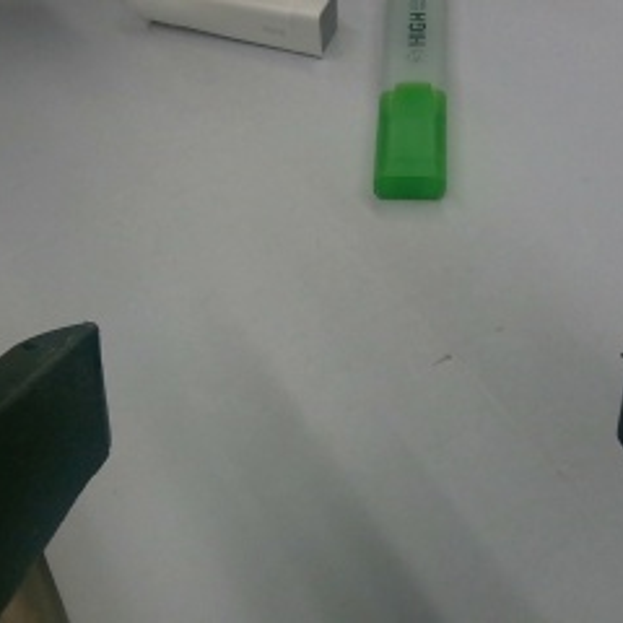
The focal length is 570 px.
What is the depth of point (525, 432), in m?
0.15
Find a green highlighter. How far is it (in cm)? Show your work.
Location: (411, 144)
Endpoints: (380, 99), (445, 99)
Size in the image = 445 - 380 = 65 px
Real size ≈ 2.2 cm
Distance from the camera = focal length · real size / size in the image = 570 · 2.2 / 65 = 19.3 cm
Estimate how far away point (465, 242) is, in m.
0.18
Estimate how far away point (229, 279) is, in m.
0.19
